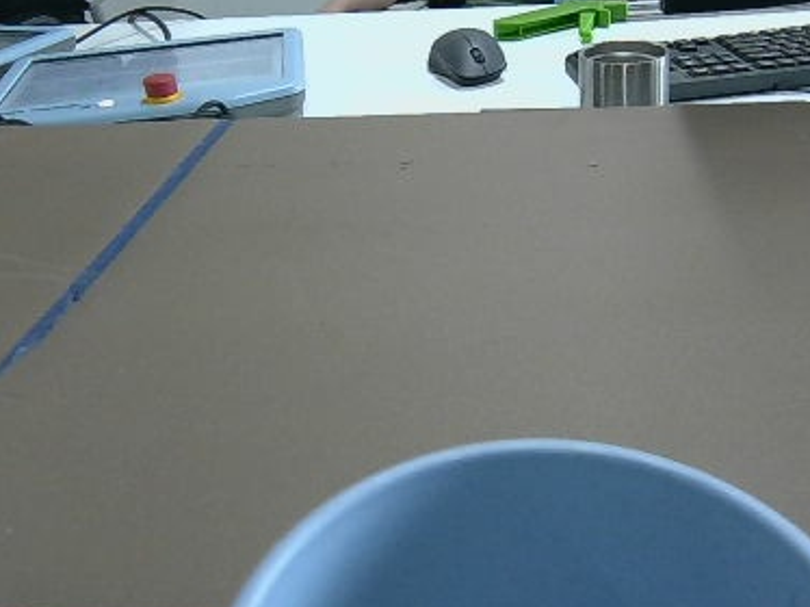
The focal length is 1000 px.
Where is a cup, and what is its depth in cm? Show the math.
Position in the image: (620, 70)
Endpoints: (579, 73), (665, 73)
Size in pixels = 665 - 579 = 86 px
Real size ≈ 5.4 cm
Distance = focal length * real size / size in pixels = 1000 * 5.4 / 86 = 62.8 cm
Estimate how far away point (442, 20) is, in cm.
121.5
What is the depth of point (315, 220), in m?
0.488
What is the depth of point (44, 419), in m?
0.352
